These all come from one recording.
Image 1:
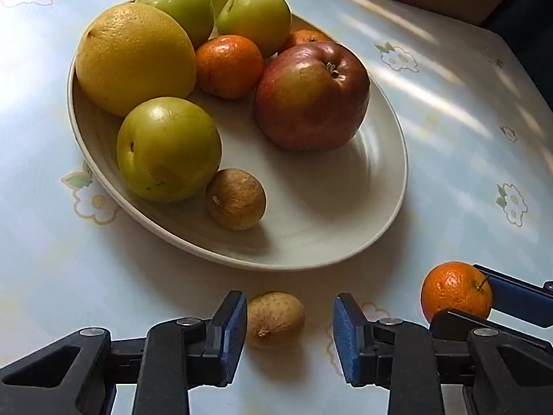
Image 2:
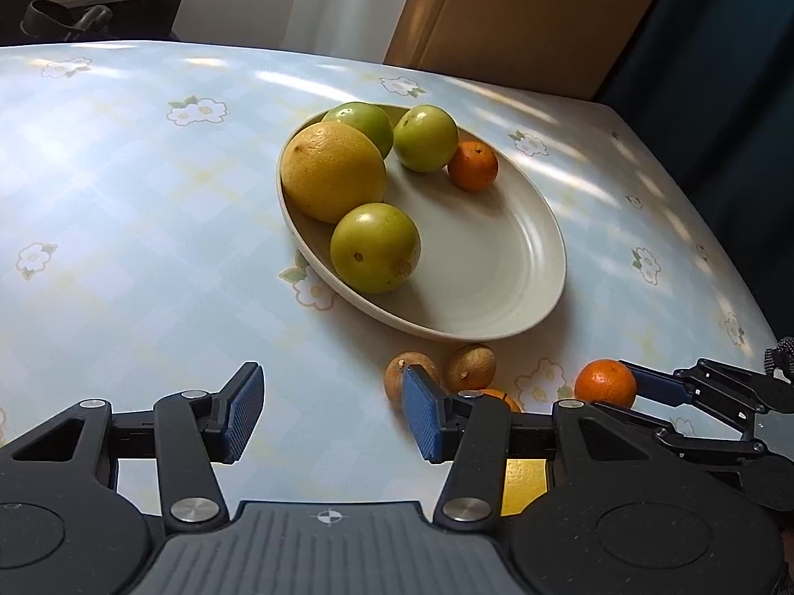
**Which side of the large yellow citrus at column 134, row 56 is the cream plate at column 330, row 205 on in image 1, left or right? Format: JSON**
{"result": "right"}

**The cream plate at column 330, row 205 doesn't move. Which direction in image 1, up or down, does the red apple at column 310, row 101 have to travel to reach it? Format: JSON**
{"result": "down"}

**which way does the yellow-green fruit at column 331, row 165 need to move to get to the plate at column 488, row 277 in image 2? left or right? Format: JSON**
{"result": "right"}

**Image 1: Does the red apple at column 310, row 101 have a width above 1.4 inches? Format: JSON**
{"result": true}

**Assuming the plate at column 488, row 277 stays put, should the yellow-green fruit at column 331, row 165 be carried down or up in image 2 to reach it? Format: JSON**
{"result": "down"}

